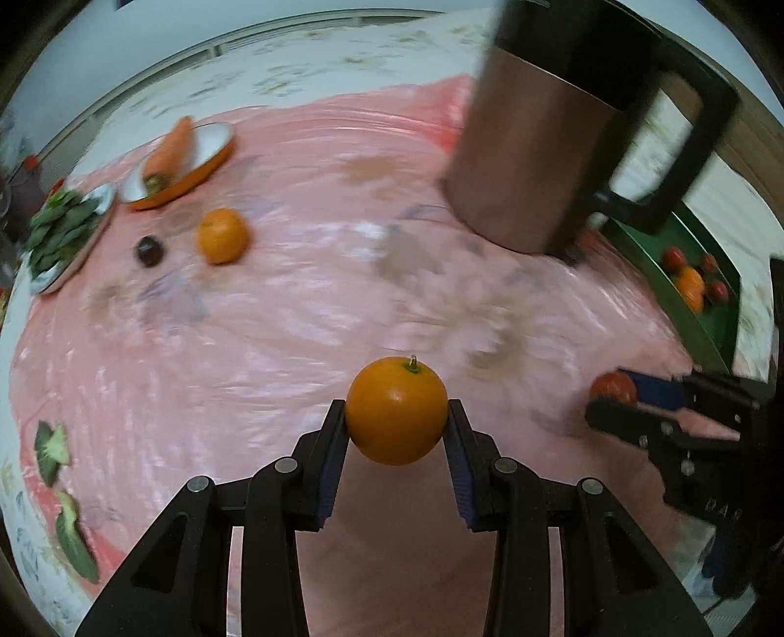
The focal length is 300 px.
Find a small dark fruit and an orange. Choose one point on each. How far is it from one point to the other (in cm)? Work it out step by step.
Small dark fruit: at (149, 251), depth ≈ 19.2 cm
Orange: at (396, 410), depth ≈ 9.6 cm
Offset across the image ≈ 23.5 cm
Depth offset = 19.2 - 9.6 = 9.6 cm
Straight-line distance = sqrt(offset across the image^2 + depth offset^2) = sqrt(23.5^2 + 9.6^2) = 25.4 cm
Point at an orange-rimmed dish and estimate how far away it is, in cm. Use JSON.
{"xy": [206, 162], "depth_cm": 24.7}
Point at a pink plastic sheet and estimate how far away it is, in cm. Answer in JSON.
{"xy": [294, 313], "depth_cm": 18.7}
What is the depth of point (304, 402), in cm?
16.1
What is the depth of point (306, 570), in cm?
11.6
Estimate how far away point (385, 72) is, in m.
0.420
